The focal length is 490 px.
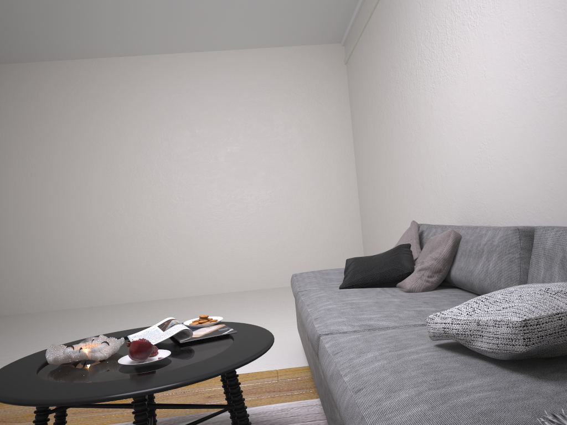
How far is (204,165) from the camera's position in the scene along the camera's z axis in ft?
21.3

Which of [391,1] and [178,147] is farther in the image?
[178,147]

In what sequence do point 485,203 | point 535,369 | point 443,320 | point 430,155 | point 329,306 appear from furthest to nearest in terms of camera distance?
1. point 430,155
2. point 485,203
3. point 329,306
4. point 443,320
5. point 535,369

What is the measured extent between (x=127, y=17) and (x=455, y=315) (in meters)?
5.19

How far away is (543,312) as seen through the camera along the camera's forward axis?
1108mm

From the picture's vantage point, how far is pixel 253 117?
655 cm

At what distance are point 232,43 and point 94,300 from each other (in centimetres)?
376

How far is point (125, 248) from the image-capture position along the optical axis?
638cm

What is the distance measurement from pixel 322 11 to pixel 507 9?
11.4ft

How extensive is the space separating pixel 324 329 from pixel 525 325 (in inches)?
36.2

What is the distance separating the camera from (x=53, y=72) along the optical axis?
20.8 ft

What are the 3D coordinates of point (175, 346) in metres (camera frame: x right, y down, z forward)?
(-0.47, 0.49, 1.80)

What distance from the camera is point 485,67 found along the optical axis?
2.76 m

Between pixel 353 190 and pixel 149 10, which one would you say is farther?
pixel 353 190

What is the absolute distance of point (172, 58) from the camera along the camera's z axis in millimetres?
6485

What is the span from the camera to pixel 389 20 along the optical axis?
4.50 meters

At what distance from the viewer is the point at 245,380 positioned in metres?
2.70

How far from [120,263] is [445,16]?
496cm

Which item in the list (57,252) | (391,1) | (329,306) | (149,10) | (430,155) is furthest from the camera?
(57,252)

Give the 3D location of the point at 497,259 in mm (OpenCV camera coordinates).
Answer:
(796, 192, 2008)

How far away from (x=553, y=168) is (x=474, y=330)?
4.22ft

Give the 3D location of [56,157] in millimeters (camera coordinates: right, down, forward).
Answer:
(-3190, -711, 6336)
